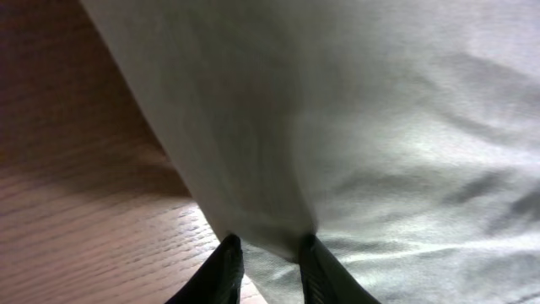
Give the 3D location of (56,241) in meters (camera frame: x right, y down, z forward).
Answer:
(-0.079, 0.033, 0.099)

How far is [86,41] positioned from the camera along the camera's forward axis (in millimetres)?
80

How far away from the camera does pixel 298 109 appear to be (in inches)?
3.92

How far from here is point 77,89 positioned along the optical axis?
0.084 m

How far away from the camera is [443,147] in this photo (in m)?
0.118

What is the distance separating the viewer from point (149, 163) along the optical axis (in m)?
0.098

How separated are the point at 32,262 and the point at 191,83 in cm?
8.9

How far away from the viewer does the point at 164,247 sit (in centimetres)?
11.3

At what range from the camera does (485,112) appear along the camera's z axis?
4.57 inches

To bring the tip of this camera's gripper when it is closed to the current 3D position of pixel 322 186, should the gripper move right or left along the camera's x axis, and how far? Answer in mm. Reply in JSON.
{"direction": "right", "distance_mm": 22}

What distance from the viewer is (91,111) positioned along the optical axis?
8.7 centimetres

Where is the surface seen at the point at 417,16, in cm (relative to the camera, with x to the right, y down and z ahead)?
(5.1, -4.7, 9.5)

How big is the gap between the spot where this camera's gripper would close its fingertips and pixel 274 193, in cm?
2.4

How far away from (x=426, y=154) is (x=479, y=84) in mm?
35

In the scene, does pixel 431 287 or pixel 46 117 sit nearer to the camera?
pixel 46 117

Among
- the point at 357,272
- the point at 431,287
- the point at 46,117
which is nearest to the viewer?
the point at 46,117

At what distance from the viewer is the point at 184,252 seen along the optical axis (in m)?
0.116

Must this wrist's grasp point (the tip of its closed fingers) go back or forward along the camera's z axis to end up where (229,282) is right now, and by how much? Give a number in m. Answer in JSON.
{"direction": "back", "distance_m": 0.024}

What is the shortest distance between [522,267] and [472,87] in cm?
13.5

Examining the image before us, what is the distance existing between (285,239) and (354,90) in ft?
0.224

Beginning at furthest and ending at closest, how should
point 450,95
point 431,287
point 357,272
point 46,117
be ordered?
point 431,287
point 357,272
point 450,95
point 46,117

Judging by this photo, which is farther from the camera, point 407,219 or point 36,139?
point 407,219

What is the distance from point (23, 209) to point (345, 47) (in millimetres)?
123

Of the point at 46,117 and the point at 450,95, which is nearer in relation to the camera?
the point at 46,117

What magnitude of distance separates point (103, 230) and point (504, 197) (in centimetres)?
18.4

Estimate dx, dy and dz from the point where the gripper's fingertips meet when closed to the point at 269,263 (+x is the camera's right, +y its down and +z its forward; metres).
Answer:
(0.000, 0.016, 0.027)

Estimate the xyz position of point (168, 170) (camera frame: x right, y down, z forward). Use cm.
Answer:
(-3.8, 0.7, 10.1)
